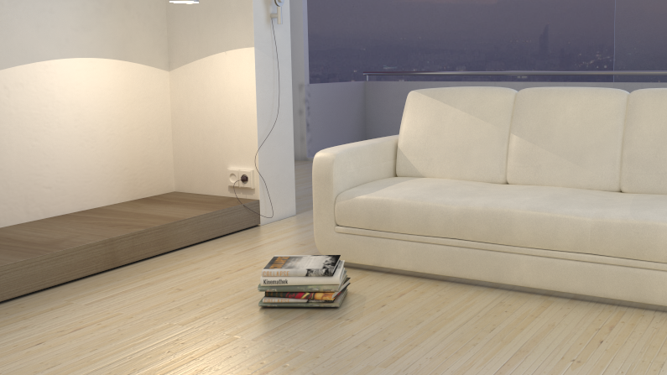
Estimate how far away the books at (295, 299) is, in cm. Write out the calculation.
Edge pixels: (262, 299), (329, 299)
Physical size ~ 27.9 cm
Size in the image = 329 - 262 = 67 px
Focal length ~ 740 px
Depth = focal length * physical size / size in the image = 740 * 27.9 / 67 = 308.1 cm
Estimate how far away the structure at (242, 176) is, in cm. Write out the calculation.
Edge pixels: (228, 179), (257, 179)
Physical size ~ 17.6 cm
Size in the image = 257 - 228 = 29 px
Depth = focal length * physical size / size in the image = 740 * 17.6 / 29 = 449.1 cm
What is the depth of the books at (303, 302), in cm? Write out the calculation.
Edge pixels: (258, 305), (346, 294)
Physical size ~ 37.4 cm
Size in the image = sqrt((346 - 258)**2 + (305 - 294)**2) = 89 px
Depth = focal length * physical size / size in the image = 740 * 37.4 / 89 = 311.0 cm
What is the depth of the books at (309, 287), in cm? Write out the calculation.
Edge pixels: (259, 291), (349, 277)
Physical size ~ 38.5 cm
Size in the image = sqrt((349 - 259)**2 + (291 - 277)**2) = 91 px
Depth = focal length * physical size / size in the image = 740 * 38.5 / 91 = 313.1 cm
